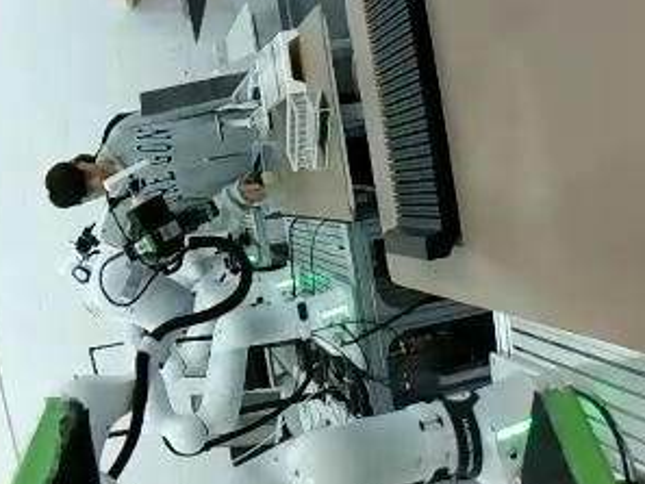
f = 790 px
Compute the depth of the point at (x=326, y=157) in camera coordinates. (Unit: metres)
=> 2.22
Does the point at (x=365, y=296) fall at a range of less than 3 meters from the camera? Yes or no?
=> Yes.
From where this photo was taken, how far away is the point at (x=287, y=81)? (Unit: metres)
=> 2.44
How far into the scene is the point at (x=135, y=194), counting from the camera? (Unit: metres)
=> 1.24
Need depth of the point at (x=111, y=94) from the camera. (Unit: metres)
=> 5.13
